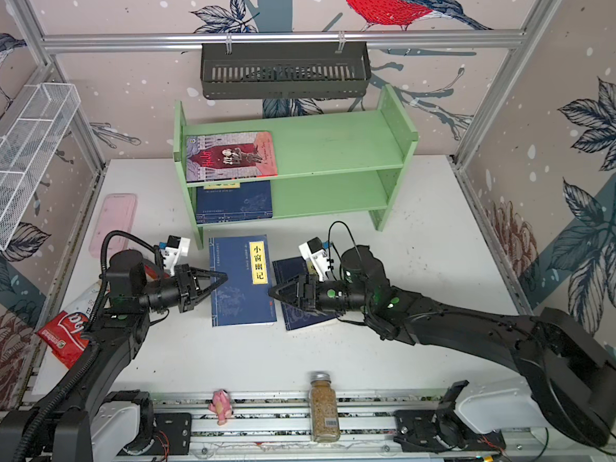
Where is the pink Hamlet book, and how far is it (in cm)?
(211, 156), 84.2 cm
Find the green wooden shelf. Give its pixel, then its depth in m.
(339, 161), 0.861 m
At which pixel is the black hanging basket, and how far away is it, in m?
(260, 70), 1.076 m
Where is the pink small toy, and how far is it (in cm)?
(221, 405), 75.9 cm
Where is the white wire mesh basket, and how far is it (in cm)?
(7, 174), 77.6 cm
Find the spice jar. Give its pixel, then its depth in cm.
(324, 409), 72.7 cm
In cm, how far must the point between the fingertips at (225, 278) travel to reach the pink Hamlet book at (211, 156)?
26.7
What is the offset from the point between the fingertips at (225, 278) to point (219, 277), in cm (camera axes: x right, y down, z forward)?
-1.2, -0.5, -1.0
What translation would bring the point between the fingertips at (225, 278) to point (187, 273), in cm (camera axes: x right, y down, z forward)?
-6.7, -2.3, -5.2
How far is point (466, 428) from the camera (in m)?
0.631
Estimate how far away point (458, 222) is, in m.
1.087
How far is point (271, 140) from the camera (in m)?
0.881
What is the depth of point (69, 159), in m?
1.125
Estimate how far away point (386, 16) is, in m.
0.932
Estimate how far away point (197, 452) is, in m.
0.728
